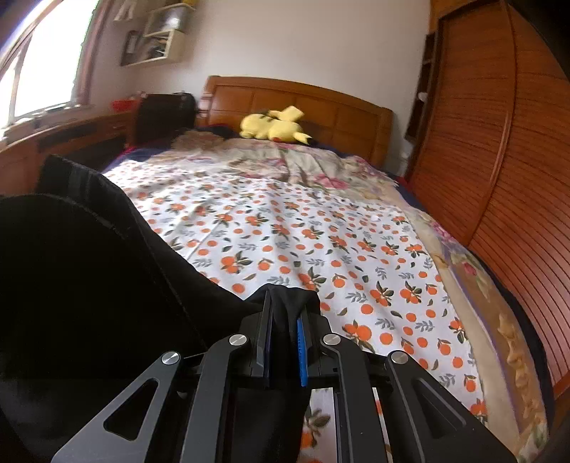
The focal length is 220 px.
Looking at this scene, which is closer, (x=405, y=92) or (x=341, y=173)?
(x=341, y=173)

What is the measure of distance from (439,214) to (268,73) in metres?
1.544

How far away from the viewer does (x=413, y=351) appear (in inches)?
10.24

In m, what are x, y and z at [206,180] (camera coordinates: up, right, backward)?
(0.215, -0.275, -0.709)

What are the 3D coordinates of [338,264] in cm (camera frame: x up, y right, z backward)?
(-4.4, 10.6, -42.5)

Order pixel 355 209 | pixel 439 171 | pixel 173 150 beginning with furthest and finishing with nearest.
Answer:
pixel 173 150 → pixel 439 171 → pixel 355 209

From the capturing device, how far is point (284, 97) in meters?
1.359

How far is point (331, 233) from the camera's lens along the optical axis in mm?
535

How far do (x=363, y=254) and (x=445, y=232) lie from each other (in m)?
0.351

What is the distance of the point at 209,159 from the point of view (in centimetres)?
98.4

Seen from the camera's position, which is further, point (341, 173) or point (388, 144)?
point (388, 144)

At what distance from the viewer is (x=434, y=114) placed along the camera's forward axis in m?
0.935

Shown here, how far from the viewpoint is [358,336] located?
290 mm

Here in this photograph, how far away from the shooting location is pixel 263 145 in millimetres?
1230

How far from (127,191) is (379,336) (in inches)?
27.72

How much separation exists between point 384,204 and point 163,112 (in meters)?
1.294

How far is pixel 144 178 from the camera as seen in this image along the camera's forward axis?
631mm

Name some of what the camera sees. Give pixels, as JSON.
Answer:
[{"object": "cloth", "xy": [89, 285]}]
